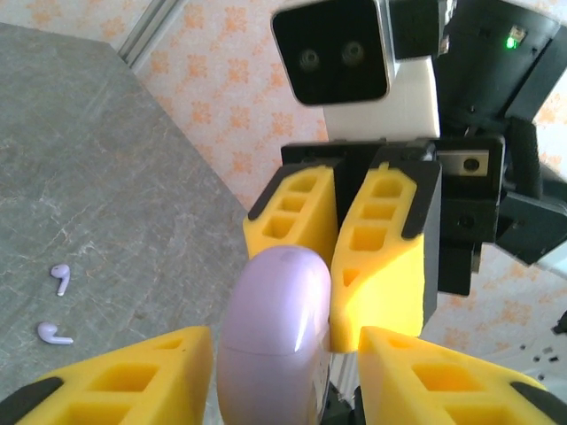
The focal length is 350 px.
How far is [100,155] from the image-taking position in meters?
0.509

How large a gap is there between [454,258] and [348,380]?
0.566m

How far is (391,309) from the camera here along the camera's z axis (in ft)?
0.331

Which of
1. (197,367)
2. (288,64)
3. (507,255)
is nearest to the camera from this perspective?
(197,367)

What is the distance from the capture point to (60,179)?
434 mm

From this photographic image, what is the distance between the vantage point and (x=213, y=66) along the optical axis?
0.723 meters

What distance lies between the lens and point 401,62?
0.448 ft

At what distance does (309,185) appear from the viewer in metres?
0.140

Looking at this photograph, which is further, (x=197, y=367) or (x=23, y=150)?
(x=23, y=150)

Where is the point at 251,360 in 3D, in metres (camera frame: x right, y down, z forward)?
(-0.006, 0.031, 0.073)

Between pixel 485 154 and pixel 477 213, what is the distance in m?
0.024

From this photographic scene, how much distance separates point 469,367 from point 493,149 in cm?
9.9

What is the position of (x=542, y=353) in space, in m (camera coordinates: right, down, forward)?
(0.274, 0.146, 0.360)

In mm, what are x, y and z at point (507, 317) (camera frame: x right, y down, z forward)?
(445, 203, 674)

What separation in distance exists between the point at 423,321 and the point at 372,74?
9.2 cm

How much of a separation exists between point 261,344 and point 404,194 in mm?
70

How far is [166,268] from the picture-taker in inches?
18.70

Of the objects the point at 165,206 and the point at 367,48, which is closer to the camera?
the point at 367,48

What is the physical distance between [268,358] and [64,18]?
0.733m

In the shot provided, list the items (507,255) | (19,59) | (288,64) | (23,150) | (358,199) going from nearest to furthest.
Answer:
(358,199), (288,64), (23,150), (19,59), (507,255)

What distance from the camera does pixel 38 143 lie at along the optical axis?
0.440m

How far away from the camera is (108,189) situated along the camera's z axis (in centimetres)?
48.2

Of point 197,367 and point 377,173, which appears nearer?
point 197,367
